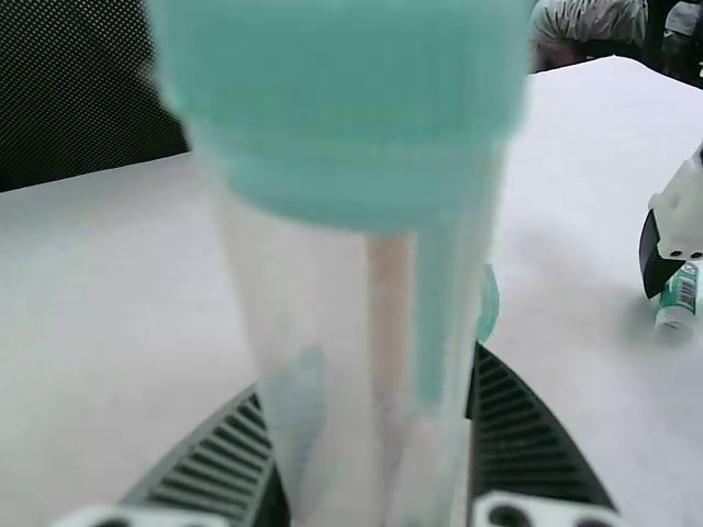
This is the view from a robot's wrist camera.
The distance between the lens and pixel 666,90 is 20.8 in.
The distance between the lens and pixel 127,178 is 17.5 in.
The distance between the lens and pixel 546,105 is 20.1 in.
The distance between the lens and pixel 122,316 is 12.6 in.
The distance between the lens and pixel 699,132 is 18.1 in.
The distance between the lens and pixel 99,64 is 19.1 in.
